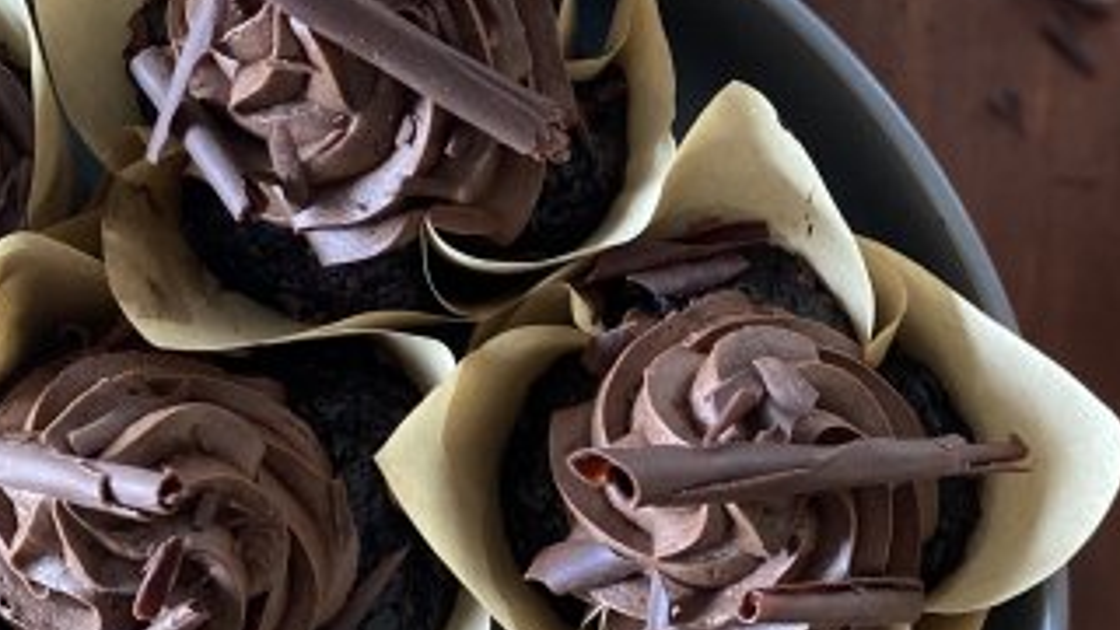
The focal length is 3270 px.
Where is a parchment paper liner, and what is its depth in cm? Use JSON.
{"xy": [887, 316], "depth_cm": 51.2}
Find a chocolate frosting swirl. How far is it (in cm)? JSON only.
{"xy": [337, 99], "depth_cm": 47.8}
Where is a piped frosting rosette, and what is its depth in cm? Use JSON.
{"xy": [761, 481], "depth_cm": 46.2}
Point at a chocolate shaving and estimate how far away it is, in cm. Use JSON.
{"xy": [330, 5], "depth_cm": 46.4}
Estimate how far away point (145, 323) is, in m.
0.486
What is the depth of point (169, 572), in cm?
46.8
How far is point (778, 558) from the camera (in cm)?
47.6
